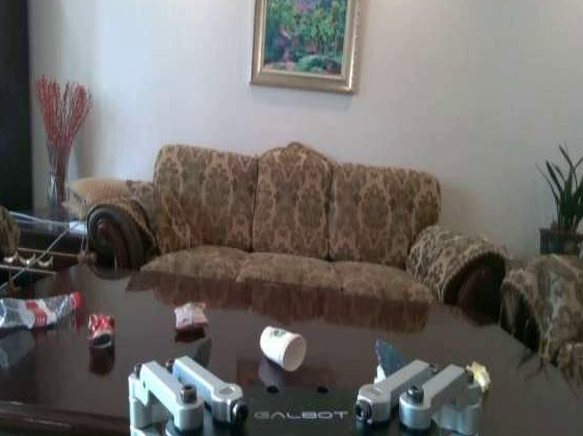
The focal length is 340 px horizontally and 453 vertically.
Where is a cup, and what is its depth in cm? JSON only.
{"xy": [284, 346], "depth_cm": 79.4}
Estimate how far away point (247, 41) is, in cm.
262.6
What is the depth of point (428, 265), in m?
1.992
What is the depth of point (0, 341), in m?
0.805
